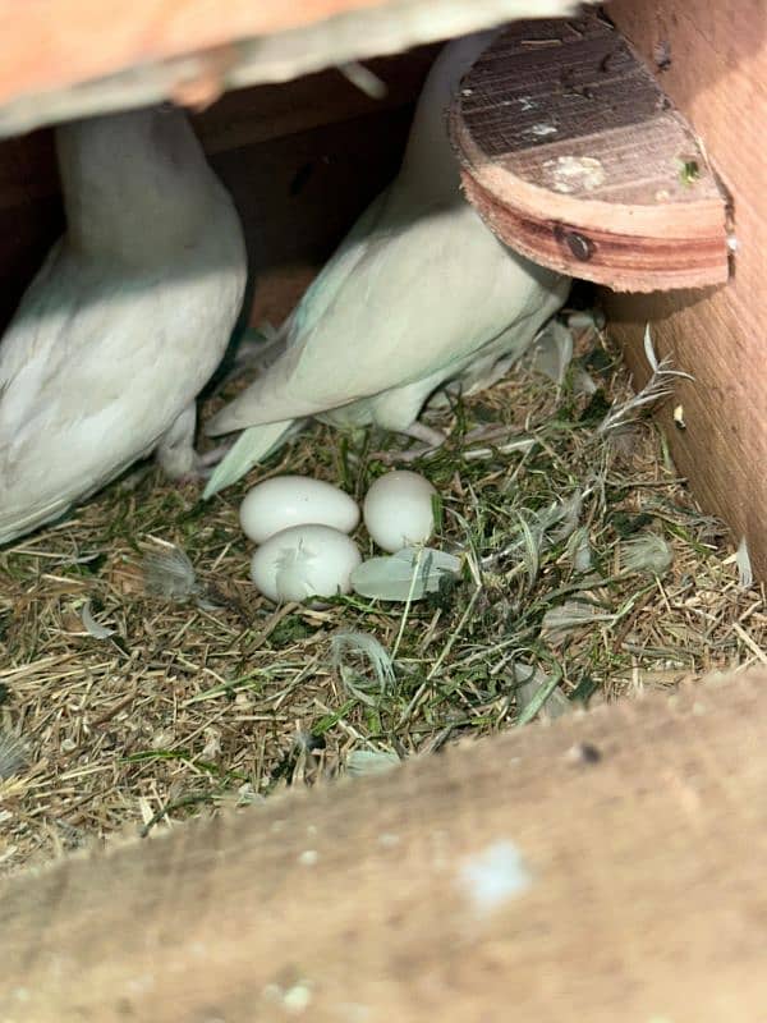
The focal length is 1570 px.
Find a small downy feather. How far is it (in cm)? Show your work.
Pixel: (405, 574)
Edge pixels: (352, 585), (460, 564)
Apparent size = √((460 - 352)² + (585 - 564)²) = 110 px
Actual size ≈ 3.5 cm
Distance = focal length × actual size / apparent size = 1570 × 3.5 / 110 = 50.0 cm
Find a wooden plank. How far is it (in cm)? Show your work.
Pixel: (588, 161)
Edge pixels: (486, 51), (706, 284)
Apparent size = √((706 - 486)² + (284 - 51)²) = 320 px
Actual size ≈ 8.5 cm
Distance = focal length × actual size / apparent size = 1570 × 8.5 / 320 = 41.7 cm
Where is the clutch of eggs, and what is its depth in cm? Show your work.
Pixel: (325, 528)
Edge pixels: (256, 551), (435, 492)
Apparent size = √((435 - 256)² + (551 - 492)²) = 188 px
Actual size ≈ 6.1 cm
Distance = focal length × actual size / apparent size = 1570 × 6.1 / 188 = 50.9 cm
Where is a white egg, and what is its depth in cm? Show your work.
Pixel: (295, 507)
Edge pixels: (240, 509), (356, 504)
Apparent size = √((356 - 240)² + (509 - 504)²) = 116 px
Actual size ≈ 3.8 cm
Distance = focal length × actual size / apparent size = 1570 × 3.8 / 116 = 51.4 cm
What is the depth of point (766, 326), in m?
0.417
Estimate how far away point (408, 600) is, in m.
0.489
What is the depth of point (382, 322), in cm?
52.1
